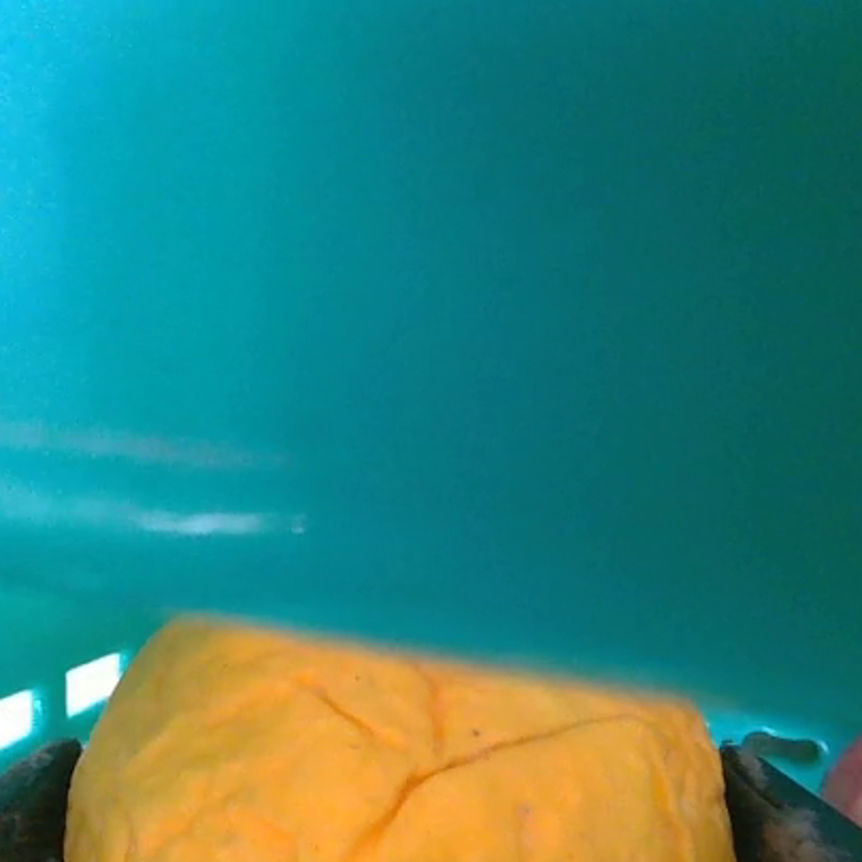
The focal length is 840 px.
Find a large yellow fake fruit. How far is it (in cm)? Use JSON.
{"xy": [326, 831], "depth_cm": 6.8}
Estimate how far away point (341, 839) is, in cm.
6.8
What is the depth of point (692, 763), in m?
0.08
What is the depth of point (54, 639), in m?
0.15
